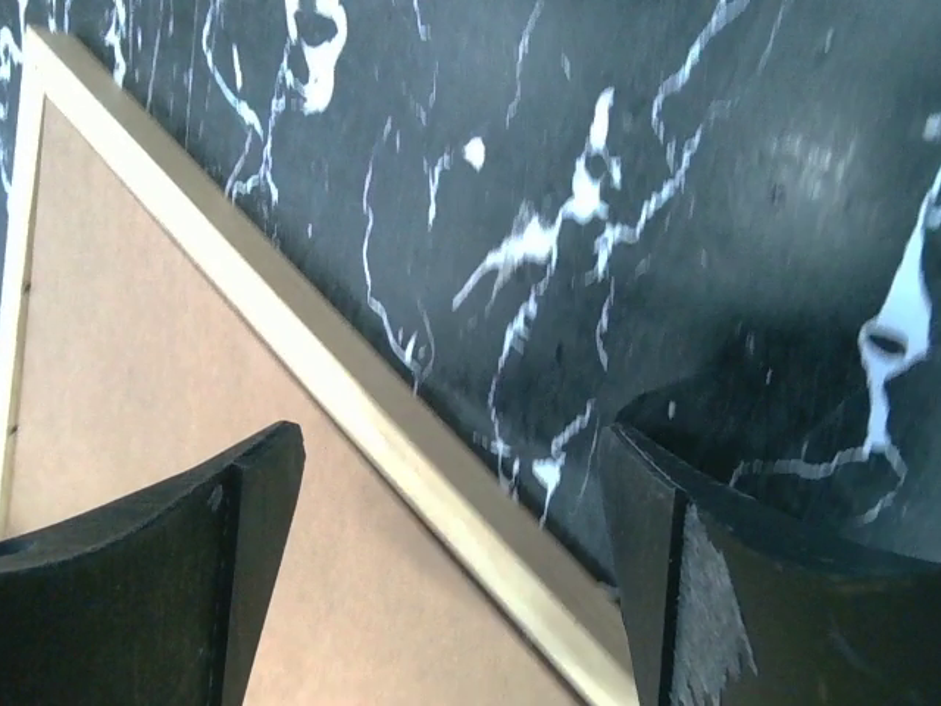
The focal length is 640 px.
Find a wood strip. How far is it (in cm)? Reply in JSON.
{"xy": [516, 559], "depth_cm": 16.3}
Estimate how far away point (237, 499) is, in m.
0.108
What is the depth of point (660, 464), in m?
0.111
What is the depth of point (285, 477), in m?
0.136
